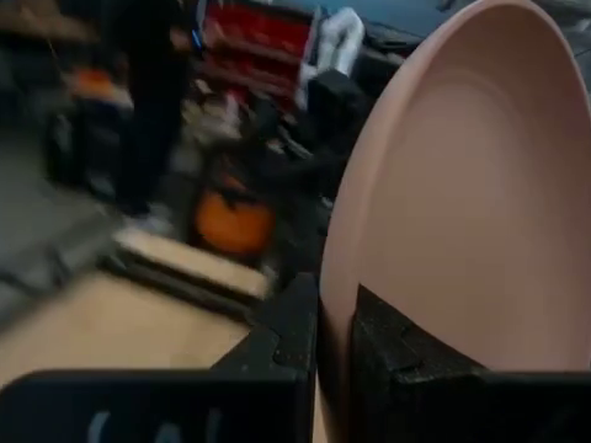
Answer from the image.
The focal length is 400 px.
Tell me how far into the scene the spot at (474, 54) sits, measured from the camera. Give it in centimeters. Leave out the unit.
15.4
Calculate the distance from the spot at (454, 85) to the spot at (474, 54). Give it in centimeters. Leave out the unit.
1.3
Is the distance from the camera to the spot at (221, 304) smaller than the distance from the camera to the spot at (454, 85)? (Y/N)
N
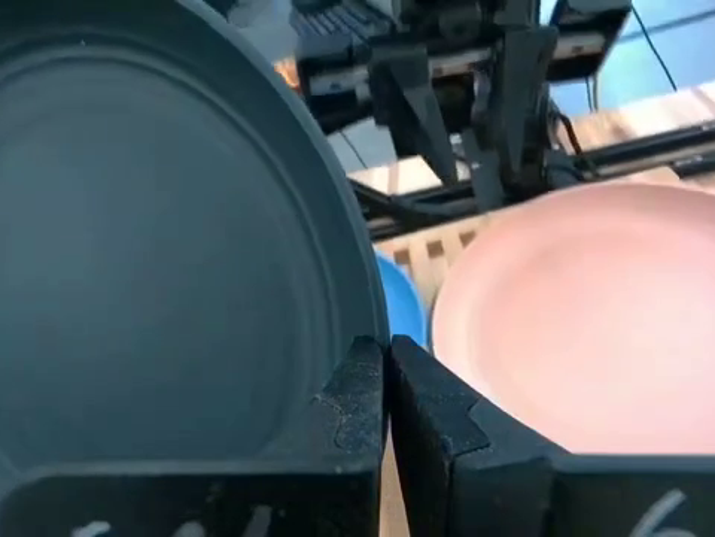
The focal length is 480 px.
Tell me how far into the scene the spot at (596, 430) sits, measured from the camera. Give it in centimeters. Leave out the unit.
25.3
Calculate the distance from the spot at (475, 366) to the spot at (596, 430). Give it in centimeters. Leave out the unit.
7.0
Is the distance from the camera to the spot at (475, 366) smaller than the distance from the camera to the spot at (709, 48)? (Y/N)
Y
